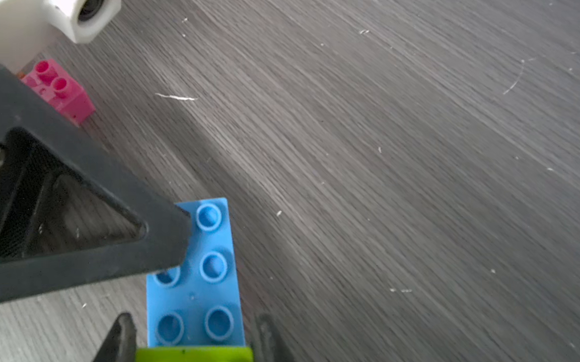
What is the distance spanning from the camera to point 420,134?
0.182 metres

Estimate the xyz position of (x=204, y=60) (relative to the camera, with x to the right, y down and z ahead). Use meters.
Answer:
(-0.047, -0.061, 0.174)

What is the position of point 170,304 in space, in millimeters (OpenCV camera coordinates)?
(-38, 36, 106)

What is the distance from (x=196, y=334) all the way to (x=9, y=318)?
0.085 m

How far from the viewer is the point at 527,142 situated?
191mm

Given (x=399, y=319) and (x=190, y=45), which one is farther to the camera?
(x=190, y=45)

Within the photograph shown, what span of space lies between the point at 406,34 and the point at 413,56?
0.014 metres

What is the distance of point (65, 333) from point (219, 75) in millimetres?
130

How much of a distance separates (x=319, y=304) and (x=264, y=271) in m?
0.024

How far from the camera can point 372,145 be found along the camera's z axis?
175 millimetres

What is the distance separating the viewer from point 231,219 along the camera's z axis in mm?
150

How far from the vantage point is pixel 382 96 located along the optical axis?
0.610ft

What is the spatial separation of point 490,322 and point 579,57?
0.146 m

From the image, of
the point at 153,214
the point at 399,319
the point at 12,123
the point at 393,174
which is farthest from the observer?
the point at 393,174

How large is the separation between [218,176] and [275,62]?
0.068 meters

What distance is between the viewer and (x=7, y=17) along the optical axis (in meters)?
0.091

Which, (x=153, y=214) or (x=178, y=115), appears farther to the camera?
(x=178, y=115)

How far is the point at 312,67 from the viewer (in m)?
0.185

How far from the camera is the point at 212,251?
111 mm

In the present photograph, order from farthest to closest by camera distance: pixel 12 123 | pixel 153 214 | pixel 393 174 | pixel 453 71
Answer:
pixel 453 71
pixel 393 174
pixel 153 214
pixel 12 123

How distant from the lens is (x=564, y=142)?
0.194 metres

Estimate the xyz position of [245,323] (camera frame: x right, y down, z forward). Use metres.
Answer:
(-0.019, 0.051, 0.139)

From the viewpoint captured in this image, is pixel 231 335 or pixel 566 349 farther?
pixel 566 349
